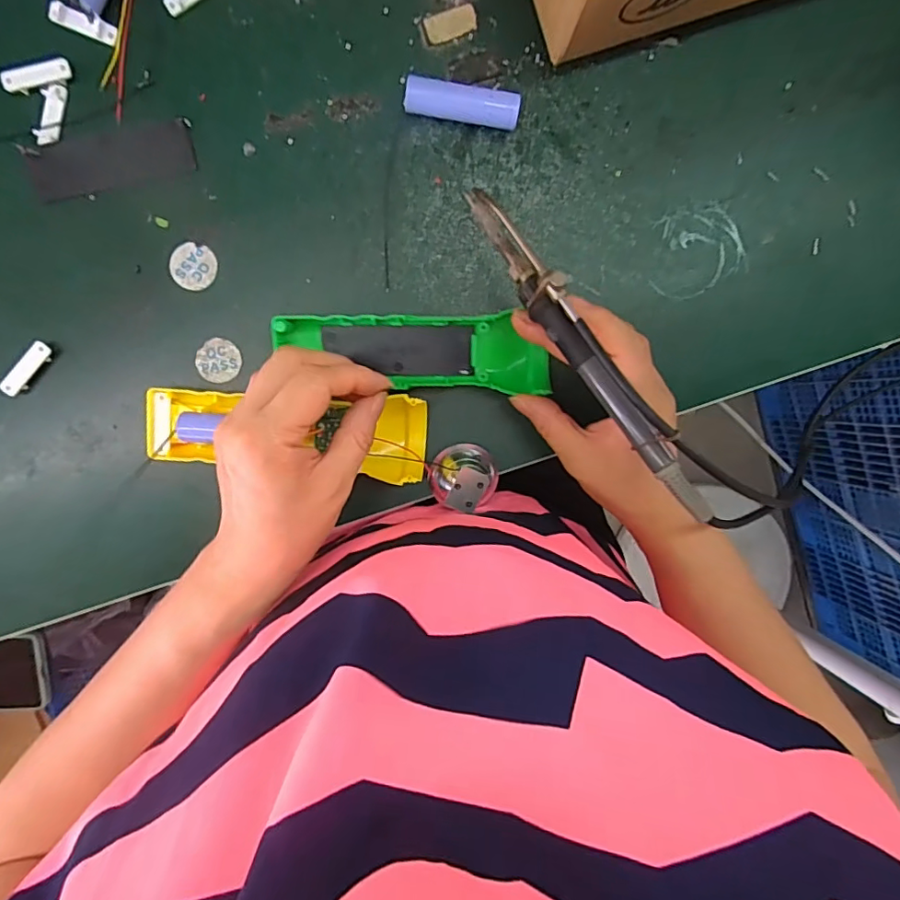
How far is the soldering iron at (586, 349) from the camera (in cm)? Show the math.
Edges: (468, 192), (710, 520)
True span across the line of sight: about 20.0 cm
Span in pixels = sqrt((710 - 468)^2 + (520 - 192)^2) = 408 px
Focal length: about 540 px
Depth = focal length * true span / span in pixels = 540 * 20.0 / 408 = 26.5 cm
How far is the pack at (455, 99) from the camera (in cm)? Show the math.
Edges: (403, 93), (519, 114)
True span across the line of sight: about 6.8 cm
Span in pixels = sqrt((519 - 403)^2 + (114 - 93)^2) = 118 px
Depth = focal length * true span / span in pixels = 540 * 6.8 / 118 = 31.1 cm
